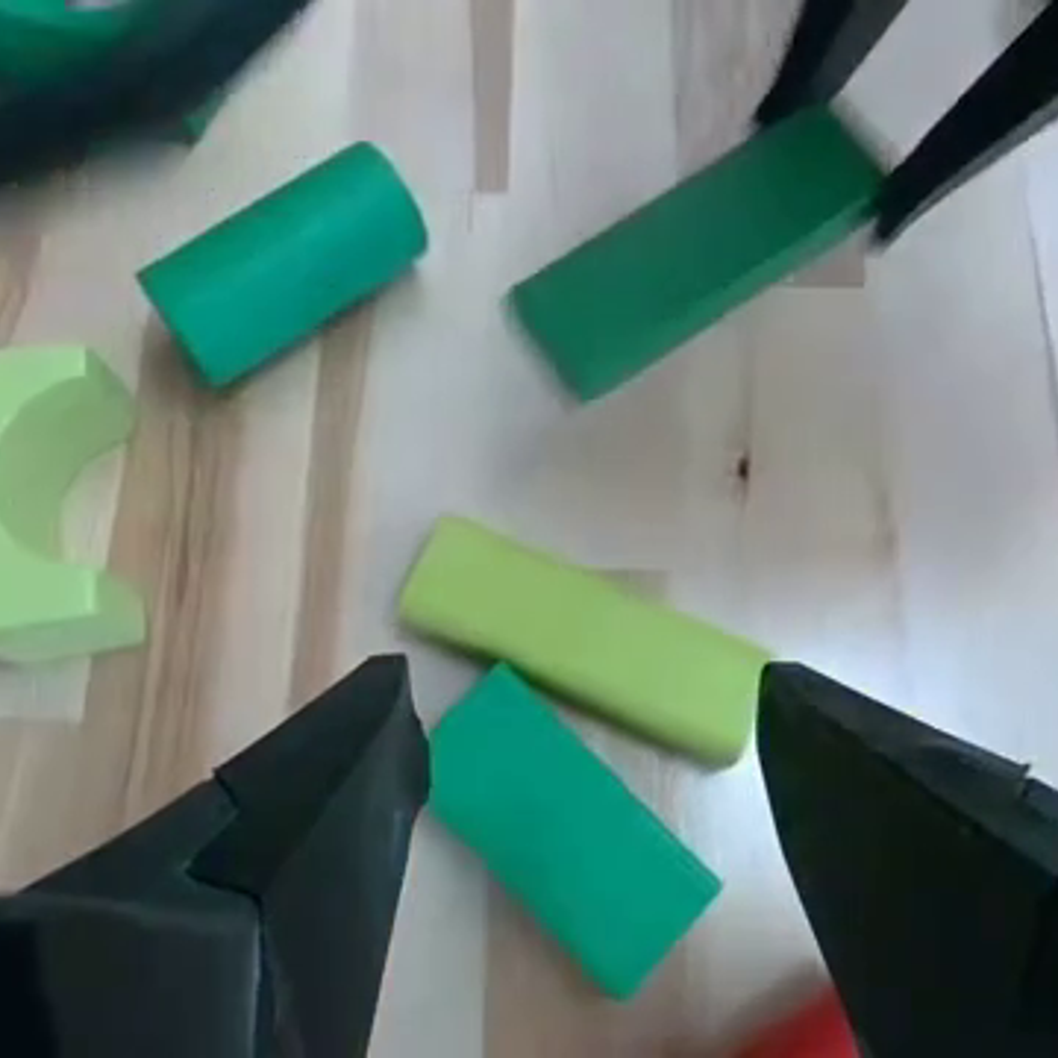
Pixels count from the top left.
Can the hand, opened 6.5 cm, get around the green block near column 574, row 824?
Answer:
Yep
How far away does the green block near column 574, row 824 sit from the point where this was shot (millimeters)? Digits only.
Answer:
180
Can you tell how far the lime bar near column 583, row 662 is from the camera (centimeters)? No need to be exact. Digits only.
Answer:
19
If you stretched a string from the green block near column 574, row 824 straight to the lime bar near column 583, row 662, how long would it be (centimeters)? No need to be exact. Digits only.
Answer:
3
